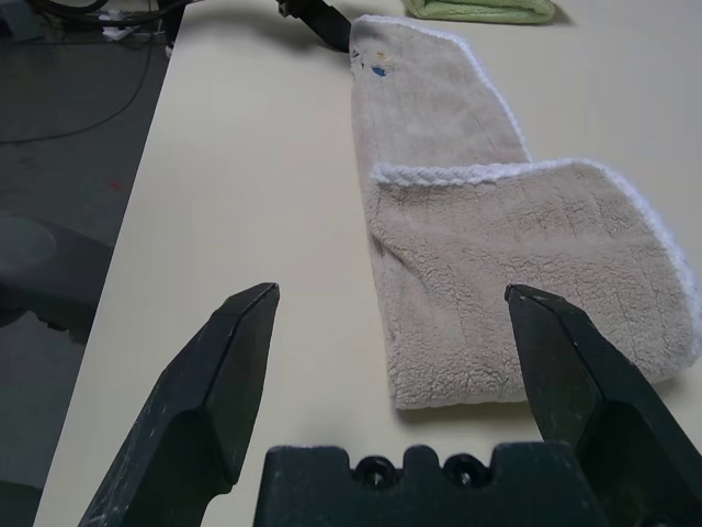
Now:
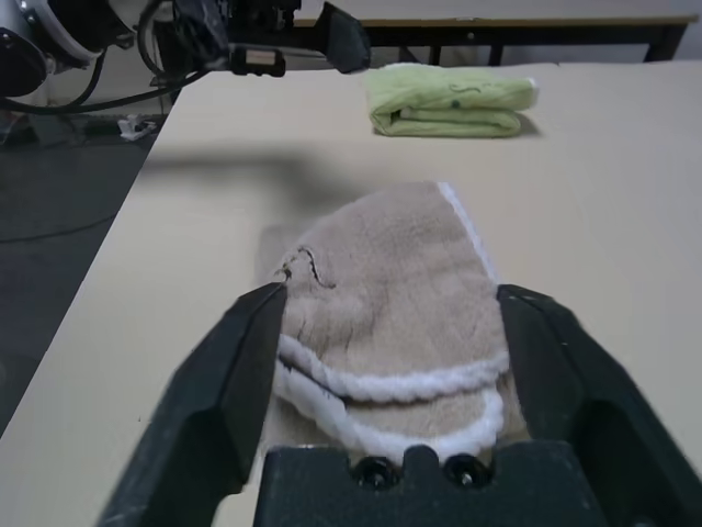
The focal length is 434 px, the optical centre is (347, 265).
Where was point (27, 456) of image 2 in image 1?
[135, 276]
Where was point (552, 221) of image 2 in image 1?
[585, 103]
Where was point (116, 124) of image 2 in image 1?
[98, 21]
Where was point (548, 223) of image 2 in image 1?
[582, 105]
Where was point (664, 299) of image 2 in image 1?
[687, 171]
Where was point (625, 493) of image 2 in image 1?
on the gripper
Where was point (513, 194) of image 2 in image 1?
[548, 78]
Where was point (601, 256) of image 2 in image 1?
[631, 134]
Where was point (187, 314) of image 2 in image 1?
[251, 171]
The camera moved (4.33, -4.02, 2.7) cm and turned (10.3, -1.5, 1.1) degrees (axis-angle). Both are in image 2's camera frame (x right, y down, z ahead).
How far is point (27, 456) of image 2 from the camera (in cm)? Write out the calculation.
Same point in image 1: (135, 276)
Lens distortion: small
Corrected for the turn = (135, 276) rotated by (-10.3, 1.5, -1.1) degrees = (146, 359)
Parallax in x = 146 - 27 = 119 px
Pixels from centre = 146 - 347 = -201 px
Depth = (focal length × move right - pixels from centre × move ahead) / parallax = (434 × 4.33 - (-201) × 2.7) / 119 = (1879.22 - (-542.7)) / 119 = 2421.92 / 119 = 20.4 cm
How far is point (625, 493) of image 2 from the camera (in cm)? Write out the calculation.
Same point in image 1: it moves with the camera, so can't triangulate
Estimated depth ≈ 7.3 cm
